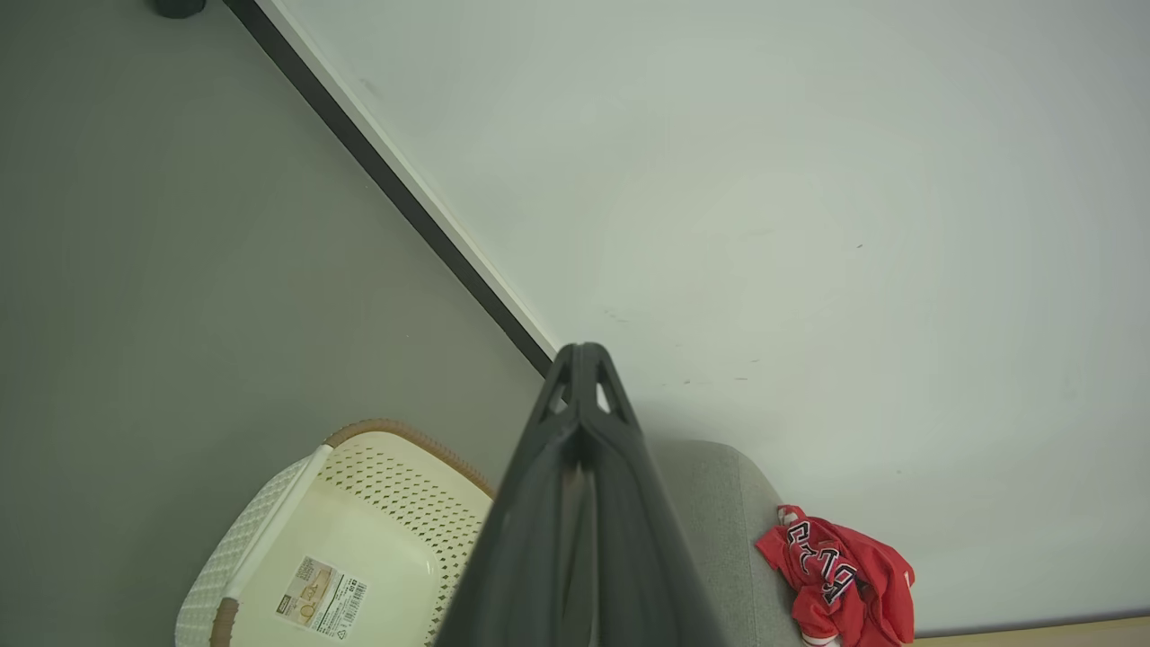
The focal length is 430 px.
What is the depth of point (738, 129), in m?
0.54
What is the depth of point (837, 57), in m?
0.48
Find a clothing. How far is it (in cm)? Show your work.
Location: (841, 571)
Edges: (782, 576), (914, 576)
Span in the image = 914 - 782 = 132 px
True span ≈ 17.7 cm
Distance from the camera = focal length · true span / span in the image = 430 · 17.7 / 132 = 57.7 cm
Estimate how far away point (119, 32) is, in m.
0.41
